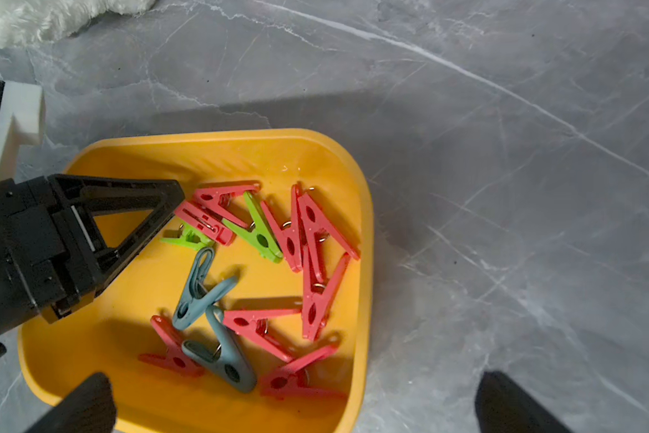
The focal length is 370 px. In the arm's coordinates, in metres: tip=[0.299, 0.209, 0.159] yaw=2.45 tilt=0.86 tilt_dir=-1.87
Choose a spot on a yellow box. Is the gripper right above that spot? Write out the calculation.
Yellow box: at (364, 260)
Spot straight below the gripper: (363, 358)
Error right in the picture ≈ 0.004 m
Error up in the picture ≈ 0.041 m
Picture right, in the arm's axes = (cos(yaw), sin(yaw)) = (cos(2.45), sin(2.45)) = (-0.770, 0.638)
Picture up, in the arm's axes = (-sin(yaw), cos(yaw)) = (-0.638, -0.770)
Move = error right · picture right + error up · picture up = 0.004 · (-0.770, 0.638) + 0.041 · (-0.638, -0.770) = (-0.029, -0.029) m
Target = tip + move = (0.299, 0.209) + (-0.029, -0.029) = (0.270, 0.180) m
Length of the move = √((-0.029)² + (-0.029)²) = 0.041 m
Lined up (within 0.02 m)? 0.041 ≥ 0.02, so no
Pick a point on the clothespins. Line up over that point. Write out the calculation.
Clothespins: at (268, 246)
Spot straight below the gripper: (363, 358)
Error right in the picture ≈ -0.076 m
Error up in the picture ≈ 0.059 m
Picture right, in the arm's axes = (cos(yaw), sin(yaw)) = (cos(2.45), sin(2.45)) = (-0.770, 0.638)
Picture up, in the arm's axes = (-sin(yaw), cos(yaw)) = (-0.638, -0.770)
Move = error right · picture right + error up · picture up = -0.076 · (-0.770, 0.638) + 0.059 · (-0.638, -0.770) = (0.021, -0.094) m
Target = tip + move = (0.299, 0.209) + (0.021, -0.094) = (0.320, 0.115) m
Length of the move = √(0.021² + (-0.094)²) = 0.096 m
Already lined up (within 0.02 m)? 0.096 ≥ 0.02, so no
